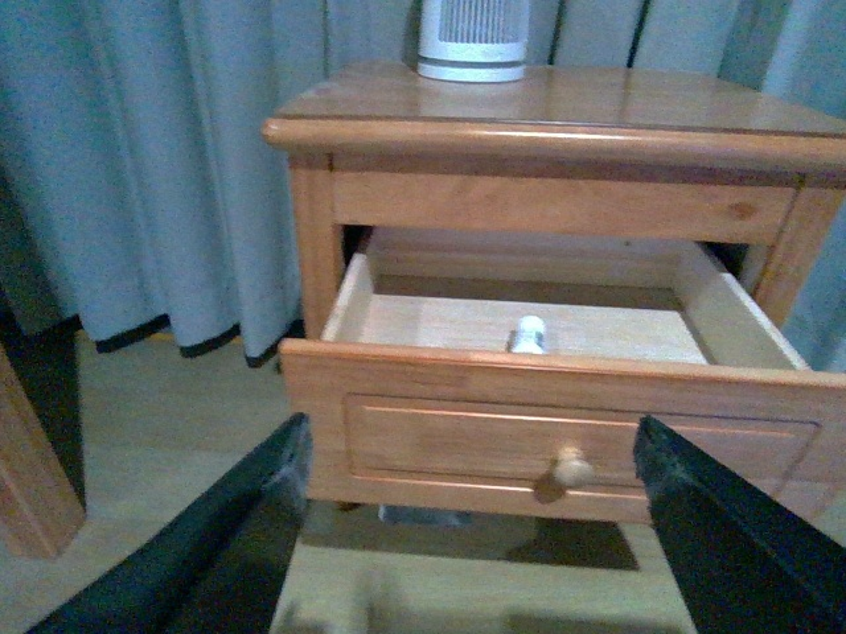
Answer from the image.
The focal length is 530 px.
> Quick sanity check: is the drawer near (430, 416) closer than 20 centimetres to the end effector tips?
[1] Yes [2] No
[2]
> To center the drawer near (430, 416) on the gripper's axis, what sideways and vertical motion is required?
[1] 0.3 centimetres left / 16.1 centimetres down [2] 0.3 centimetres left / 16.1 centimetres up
[1]
